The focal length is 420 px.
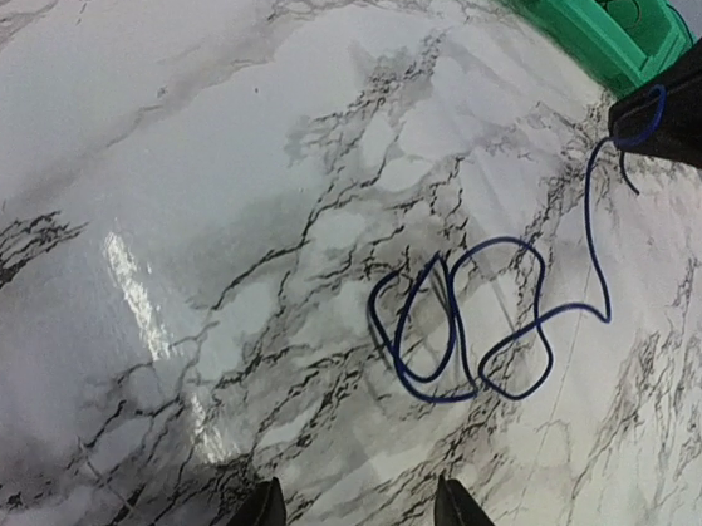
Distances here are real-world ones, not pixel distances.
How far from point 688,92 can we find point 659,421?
0.198 metres

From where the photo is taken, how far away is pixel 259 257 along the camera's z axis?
0.126 meters

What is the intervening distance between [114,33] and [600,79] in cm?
35.0

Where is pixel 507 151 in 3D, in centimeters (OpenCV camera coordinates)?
(7.7, -5.6, 19.5)

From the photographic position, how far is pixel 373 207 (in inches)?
5.87

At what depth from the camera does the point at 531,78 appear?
0.233 m

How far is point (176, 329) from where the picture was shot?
0.358 feet

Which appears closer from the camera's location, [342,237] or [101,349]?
[101,349]

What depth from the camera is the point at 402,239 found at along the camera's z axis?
0.151 meters

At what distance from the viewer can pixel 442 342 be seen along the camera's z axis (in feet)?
0.478

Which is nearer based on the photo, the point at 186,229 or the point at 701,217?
the point at 186,229

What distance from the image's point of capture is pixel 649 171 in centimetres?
28.7

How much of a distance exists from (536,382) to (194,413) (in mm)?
133

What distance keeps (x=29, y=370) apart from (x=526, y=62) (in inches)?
11.61

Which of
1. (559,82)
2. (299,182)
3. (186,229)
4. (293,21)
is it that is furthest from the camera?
(559,82)

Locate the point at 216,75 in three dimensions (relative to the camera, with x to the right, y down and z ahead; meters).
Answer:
(-0.048, -0.067, 0.138)

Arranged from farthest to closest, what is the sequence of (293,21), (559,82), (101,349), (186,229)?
(559,82) > (293,21) > (186,229) > (101,349)

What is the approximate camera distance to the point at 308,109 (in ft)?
0.492

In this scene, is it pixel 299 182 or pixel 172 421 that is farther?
pixel 299 182

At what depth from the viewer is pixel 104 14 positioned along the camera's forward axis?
0.409 feet

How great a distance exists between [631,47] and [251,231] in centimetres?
32.4

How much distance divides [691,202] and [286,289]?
1.378 feet

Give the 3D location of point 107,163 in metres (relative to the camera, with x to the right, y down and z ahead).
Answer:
(-0.074, -0.031, 0.113)
